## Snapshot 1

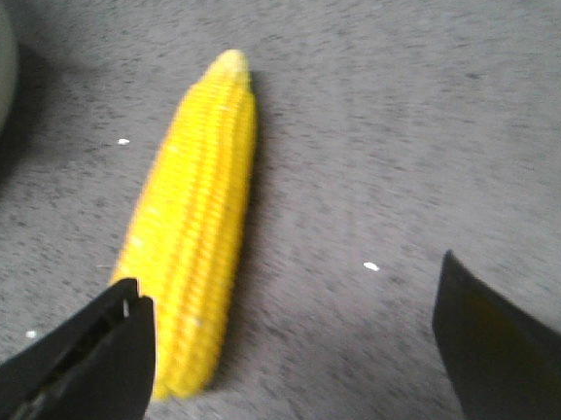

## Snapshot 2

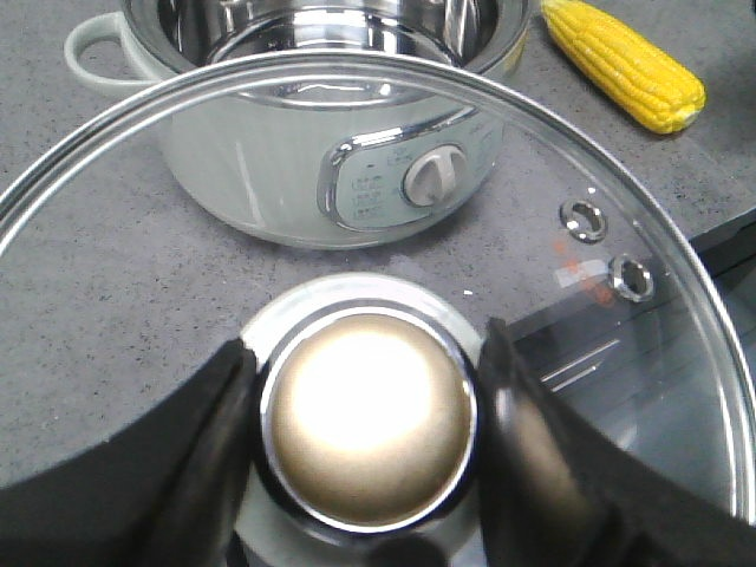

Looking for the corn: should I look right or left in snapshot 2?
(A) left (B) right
(B)
